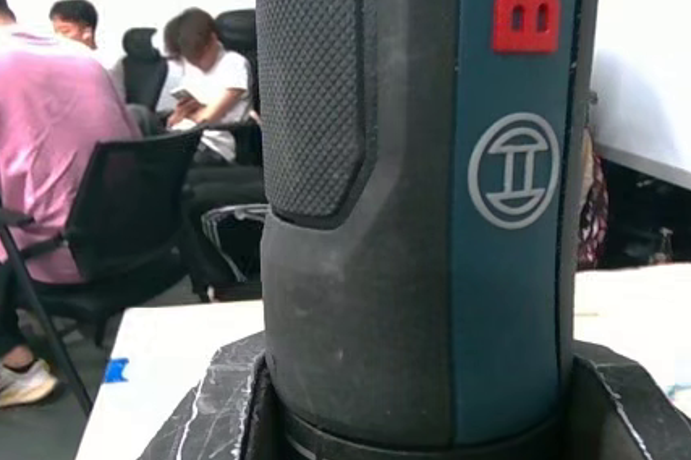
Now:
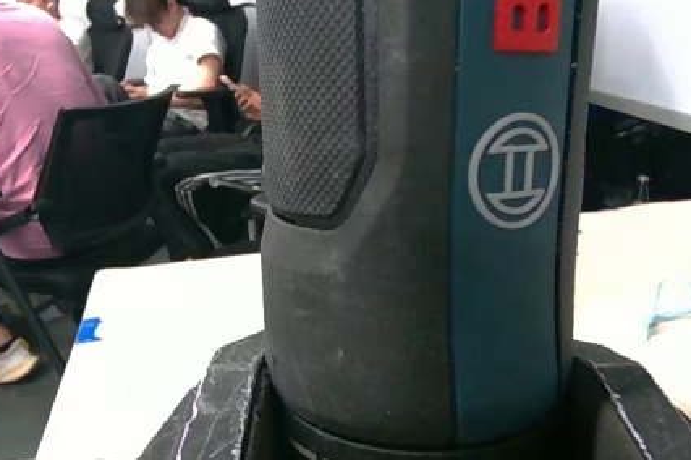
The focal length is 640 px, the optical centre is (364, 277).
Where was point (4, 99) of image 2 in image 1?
[43, 129]
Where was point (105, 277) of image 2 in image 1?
[135, 317]
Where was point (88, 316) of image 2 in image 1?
[116, 356]
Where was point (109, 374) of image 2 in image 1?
[136, 417]
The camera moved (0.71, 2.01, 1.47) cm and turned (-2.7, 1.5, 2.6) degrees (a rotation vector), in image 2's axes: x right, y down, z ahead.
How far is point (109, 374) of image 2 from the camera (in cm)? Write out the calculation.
Same point in image 1: (136, 417)
Lens distortion: small
Corrected for the turn = (136, 417) rotated by (2.7, -1.5, -2.6) degrees = (125, 397)
Parallax in y = 397 − 374 = 23 px
Pixels from centre = 397 − 277 = 120 px
Depth = (focal length × move down − pixels from centre × move ahead) ÷ parallax = (640 × 2.01 − 120 × 1.47) ÷ 23 = (1286.4 − 176.4) ÷ 23 = 1110 ÷ 23 = 48.3 cm
